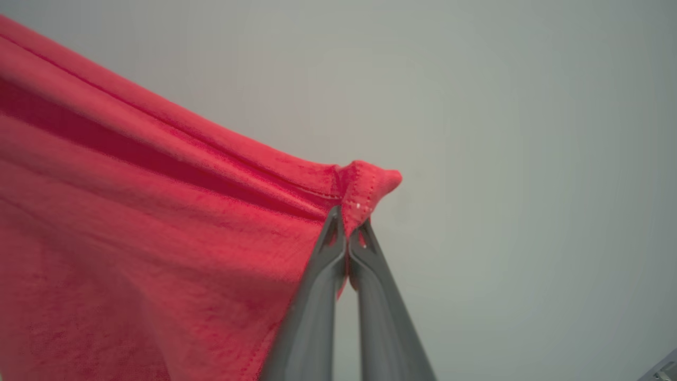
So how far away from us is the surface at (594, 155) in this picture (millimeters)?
284 mm.
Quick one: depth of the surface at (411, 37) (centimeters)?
30 cm.
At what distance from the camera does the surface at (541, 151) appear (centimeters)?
29 cm.
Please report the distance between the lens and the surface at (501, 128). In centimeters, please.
30 cm.
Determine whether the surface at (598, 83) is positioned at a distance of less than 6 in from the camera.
No.
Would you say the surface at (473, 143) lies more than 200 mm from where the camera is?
Yes.
